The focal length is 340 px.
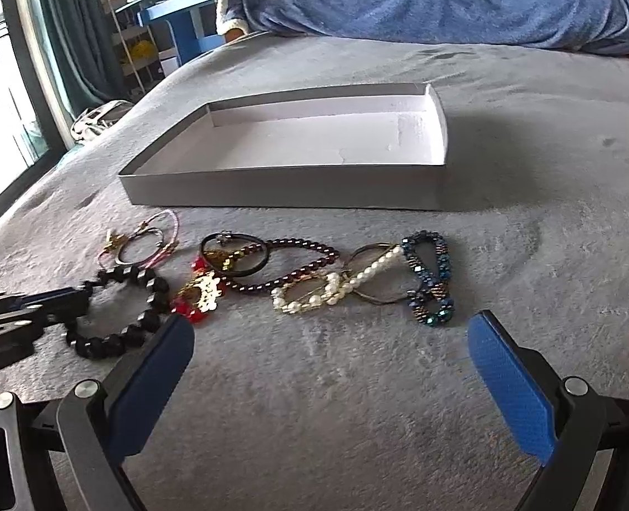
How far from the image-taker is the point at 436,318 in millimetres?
164

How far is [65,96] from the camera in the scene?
1.400 m

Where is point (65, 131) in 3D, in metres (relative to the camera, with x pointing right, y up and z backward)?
(-1.526, 0.703, -1.569)

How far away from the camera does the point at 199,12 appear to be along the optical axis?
1635mm

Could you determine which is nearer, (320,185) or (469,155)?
(320,185)

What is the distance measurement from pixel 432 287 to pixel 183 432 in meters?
0.147

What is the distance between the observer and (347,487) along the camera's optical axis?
0.114m

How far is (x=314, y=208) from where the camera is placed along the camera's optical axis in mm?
256

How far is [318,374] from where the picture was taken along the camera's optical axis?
0.516ft

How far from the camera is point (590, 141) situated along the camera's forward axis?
0.876 ft

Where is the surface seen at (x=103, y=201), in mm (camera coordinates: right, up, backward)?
(-245, 56, -337)

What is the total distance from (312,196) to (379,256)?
7.4 centimetres

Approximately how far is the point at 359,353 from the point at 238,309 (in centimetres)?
7.6

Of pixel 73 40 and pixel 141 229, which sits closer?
pixel 141 229

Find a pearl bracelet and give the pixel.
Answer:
[332,289]

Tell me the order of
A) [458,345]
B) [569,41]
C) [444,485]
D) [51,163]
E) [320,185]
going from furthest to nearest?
[51,163] > [569,41] > [320,185] > [458,345] > [444,485]

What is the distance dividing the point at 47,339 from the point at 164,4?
1757mm

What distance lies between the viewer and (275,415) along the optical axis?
0.144 m

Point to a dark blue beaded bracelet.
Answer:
[429, 275]
